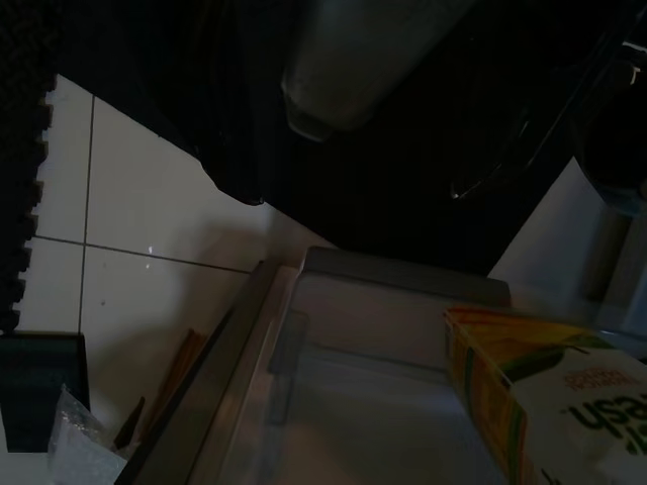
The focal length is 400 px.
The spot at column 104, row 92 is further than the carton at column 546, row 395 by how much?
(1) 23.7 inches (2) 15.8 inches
(2) 15.8 inches
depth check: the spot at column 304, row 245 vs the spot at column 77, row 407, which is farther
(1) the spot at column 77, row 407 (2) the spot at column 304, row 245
(2) the spot at column 304, row 245
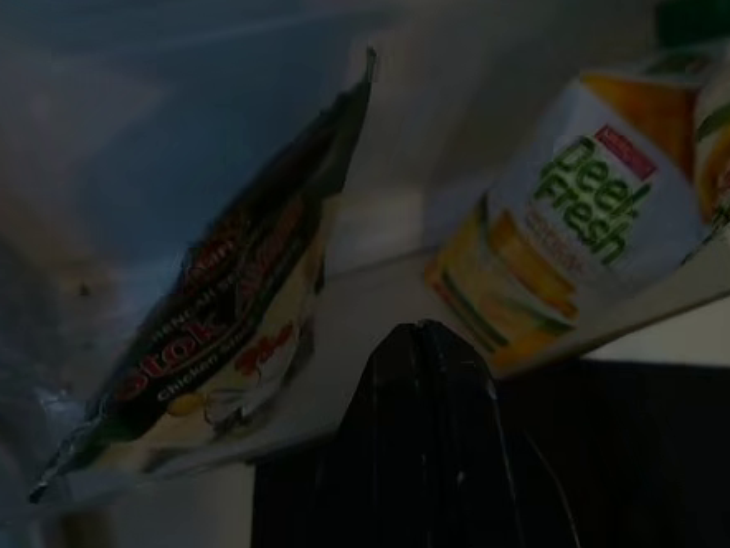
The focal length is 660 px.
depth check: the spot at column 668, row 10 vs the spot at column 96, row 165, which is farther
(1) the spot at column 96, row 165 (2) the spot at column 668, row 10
(1) the spot at column 96, row 165
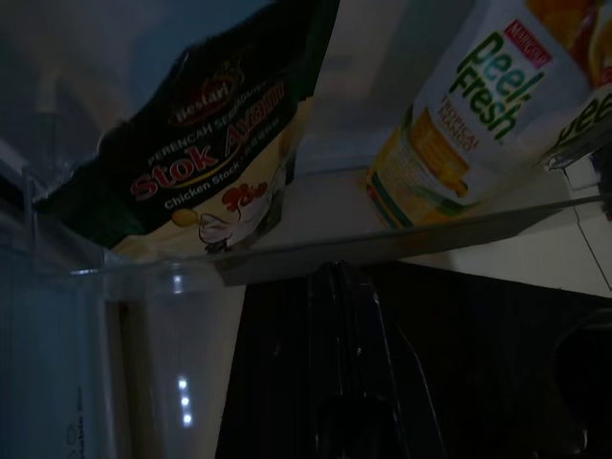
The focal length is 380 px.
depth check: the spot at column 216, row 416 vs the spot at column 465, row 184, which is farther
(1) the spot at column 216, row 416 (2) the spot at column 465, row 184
(1) the spot at column 216, row 416
